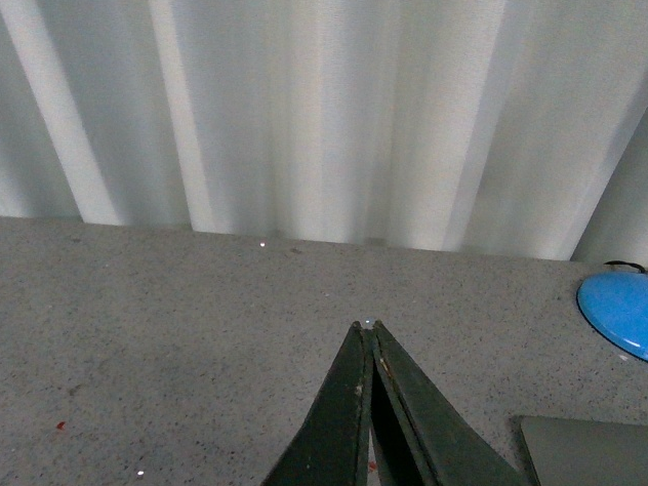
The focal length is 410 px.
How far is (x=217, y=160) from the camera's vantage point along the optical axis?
47.9cm

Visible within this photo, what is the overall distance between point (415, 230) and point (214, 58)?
30.3 centimetres

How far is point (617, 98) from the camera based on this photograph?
0.408 meters

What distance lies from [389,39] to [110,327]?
393 millimetres

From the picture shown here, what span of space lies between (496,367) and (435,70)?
294 millimetres

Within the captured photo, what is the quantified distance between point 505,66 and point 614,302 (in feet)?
0.897

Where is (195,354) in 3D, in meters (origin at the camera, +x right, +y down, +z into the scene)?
(-0.118, 0.102, 0.371)

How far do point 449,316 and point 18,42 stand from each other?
1.732ft

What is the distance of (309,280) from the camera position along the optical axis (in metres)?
0.470

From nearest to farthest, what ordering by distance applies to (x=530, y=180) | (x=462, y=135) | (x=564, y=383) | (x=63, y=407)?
(x=63, y=407) → (x=564, y=383) → (x=462, y=135) → (x=530, y=180)

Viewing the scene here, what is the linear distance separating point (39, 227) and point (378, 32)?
48.9 cm

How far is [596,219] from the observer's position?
52.4 centimetres

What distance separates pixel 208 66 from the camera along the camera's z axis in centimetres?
42.3

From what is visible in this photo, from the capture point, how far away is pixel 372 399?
8.3cm

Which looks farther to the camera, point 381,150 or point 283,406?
point 381,150

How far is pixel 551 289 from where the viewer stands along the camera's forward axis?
0.475 metres

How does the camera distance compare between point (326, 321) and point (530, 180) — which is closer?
point (326, 321)

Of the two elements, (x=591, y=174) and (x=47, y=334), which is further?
(x=591, y=174)

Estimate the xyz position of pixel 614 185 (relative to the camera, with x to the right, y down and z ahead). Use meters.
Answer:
(0.355, -0.071, 0.496)

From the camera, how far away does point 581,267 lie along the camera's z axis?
51.8 centimetres

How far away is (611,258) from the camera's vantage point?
53.8 cm

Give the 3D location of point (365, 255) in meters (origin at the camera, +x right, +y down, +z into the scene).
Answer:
(0.052, 0.016, 0.517)

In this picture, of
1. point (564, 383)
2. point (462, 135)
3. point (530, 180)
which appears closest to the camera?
point (564, 383)
